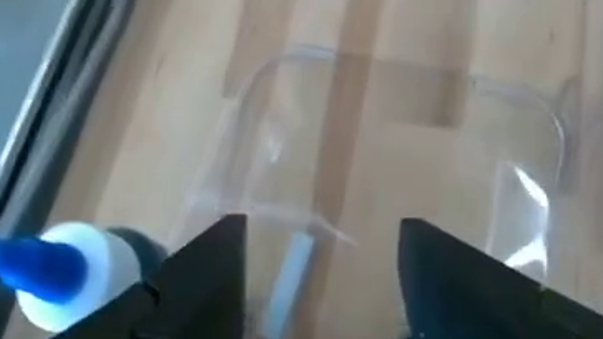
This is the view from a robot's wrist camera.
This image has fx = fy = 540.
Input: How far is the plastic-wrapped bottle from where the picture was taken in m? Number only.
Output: plastic-wrapped bottle not found
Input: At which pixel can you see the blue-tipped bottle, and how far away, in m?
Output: (x=57, y=270), 0.121m
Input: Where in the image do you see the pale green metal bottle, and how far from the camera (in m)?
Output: not in the image
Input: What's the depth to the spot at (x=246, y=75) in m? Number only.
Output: 0.258
